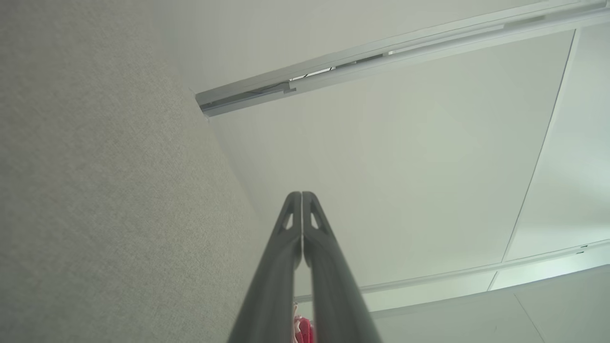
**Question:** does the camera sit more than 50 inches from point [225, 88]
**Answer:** no

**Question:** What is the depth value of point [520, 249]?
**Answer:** 41 inches

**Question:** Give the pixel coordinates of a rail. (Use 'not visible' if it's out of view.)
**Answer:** [381, 61]

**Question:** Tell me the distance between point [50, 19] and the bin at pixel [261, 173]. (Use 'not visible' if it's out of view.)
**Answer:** not visible

